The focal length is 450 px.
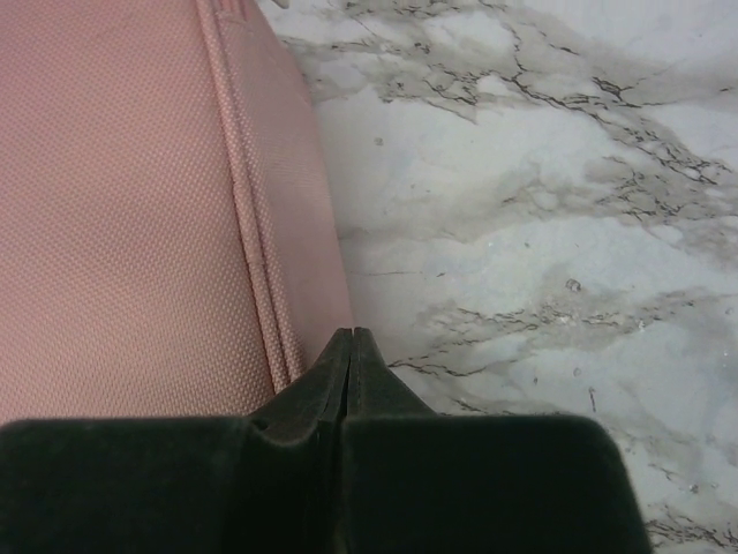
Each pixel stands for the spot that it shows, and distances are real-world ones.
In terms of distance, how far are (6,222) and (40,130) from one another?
3.5 cm

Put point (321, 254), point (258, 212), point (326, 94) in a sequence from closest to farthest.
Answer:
point (258, 212)
point (321, 254)
point (326, 94)

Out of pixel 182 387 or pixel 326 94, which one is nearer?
pixel 182 387

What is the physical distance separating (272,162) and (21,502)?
13.9 centimetres

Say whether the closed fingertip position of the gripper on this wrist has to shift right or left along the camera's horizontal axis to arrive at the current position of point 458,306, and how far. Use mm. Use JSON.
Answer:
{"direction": "right", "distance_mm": 47}

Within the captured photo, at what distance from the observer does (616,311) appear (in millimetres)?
203

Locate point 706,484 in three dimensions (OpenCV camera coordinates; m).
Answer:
(0.146, 0.089, 0.196)

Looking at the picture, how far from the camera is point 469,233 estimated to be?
0.701 ft

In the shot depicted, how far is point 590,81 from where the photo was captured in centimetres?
20.7

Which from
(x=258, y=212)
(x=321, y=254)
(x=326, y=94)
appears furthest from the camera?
(x=326, y=94)

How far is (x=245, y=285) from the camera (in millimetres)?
145

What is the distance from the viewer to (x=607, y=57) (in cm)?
20.6

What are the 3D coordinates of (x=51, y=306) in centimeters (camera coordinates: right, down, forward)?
(-11.2, 0.9, 15.6)

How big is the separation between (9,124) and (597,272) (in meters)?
0.24

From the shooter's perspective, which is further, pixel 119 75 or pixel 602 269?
pixel 602 269

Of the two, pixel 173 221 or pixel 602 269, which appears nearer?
pixel 173 221

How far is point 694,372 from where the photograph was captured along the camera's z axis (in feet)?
0.65

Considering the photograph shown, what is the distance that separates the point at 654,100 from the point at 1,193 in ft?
0.88

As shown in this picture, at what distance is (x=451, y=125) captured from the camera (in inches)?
8.51

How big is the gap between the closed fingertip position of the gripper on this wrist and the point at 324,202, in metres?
0.08

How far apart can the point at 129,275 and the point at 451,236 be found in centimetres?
13.6

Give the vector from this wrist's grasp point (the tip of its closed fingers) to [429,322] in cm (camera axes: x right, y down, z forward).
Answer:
(3.3, 0.1, 6.6)

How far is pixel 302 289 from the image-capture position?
159 mm

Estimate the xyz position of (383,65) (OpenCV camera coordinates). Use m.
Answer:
(0.006, -0.105, 0.222)

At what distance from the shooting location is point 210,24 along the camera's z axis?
15.0cm

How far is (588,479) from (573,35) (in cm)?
23.3

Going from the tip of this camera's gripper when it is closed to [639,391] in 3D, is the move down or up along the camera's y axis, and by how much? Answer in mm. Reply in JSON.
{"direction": "down", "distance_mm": 31}
